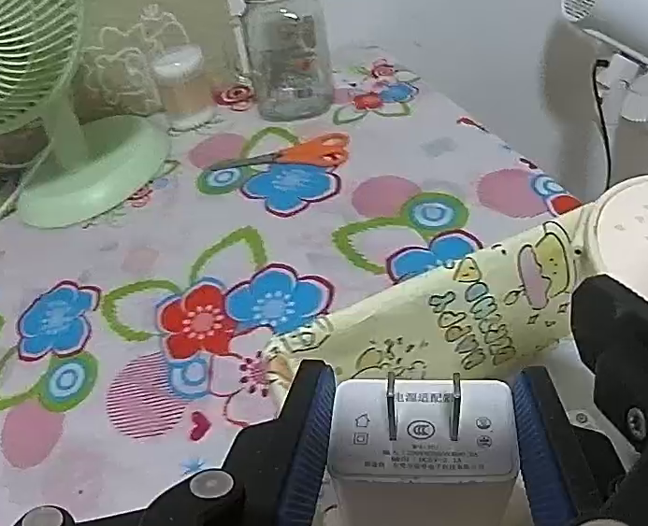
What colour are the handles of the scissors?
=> The scissors have orange handles.
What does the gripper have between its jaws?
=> A white power adapter.
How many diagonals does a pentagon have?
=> A pentagon has five diagonals.
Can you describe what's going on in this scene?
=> A gripper with black and blue jaws reaches over a table covered in a bright floral cloth, with a white plug-in adapter between its jaws. Scissors, a glass jar and a pale green fan sit farther back on the table. A pale yellow, cartoon-printed item lies just beyond the gripper.
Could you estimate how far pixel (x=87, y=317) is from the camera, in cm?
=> 39.5 centimeters.
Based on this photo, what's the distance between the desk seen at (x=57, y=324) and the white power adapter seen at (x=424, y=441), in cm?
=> 36.0 centimeters.
